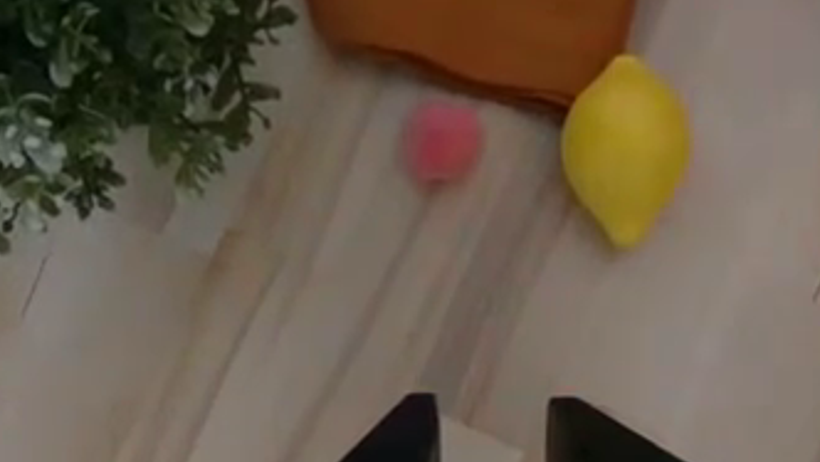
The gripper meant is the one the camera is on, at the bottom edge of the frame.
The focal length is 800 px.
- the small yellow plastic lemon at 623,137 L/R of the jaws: right
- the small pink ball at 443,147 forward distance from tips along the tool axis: 7.6 in
